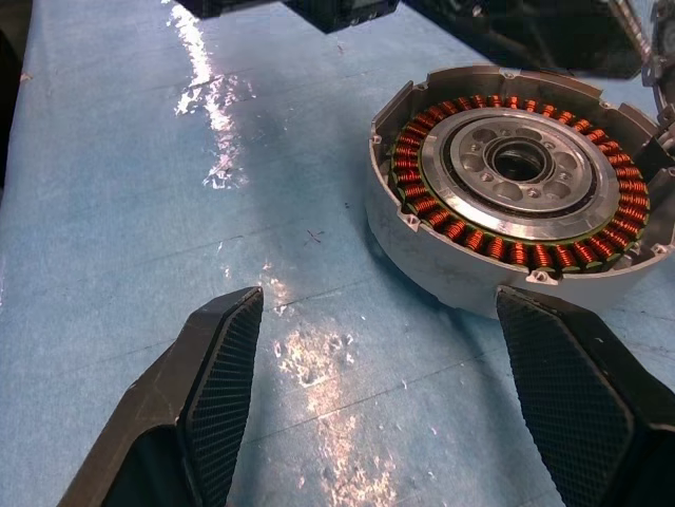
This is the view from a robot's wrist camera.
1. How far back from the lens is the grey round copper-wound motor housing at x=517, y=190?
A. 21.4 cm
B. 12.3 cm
B
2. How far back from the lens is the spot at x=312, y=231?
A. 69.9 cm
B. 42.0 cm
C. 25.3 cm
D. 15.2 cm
D
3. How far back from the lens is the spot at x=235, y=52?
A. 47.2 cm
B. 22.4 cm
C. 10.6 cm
B
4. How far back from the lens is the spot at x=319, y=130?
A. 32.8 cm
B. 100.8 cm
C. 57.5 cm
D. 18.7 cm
D
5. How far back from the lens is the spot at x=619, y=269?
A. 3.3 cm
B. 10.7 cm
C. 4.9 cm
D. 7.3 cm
B
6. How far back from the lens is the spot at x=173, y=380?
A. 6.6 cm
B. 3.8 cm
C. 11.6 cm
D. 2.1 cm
A
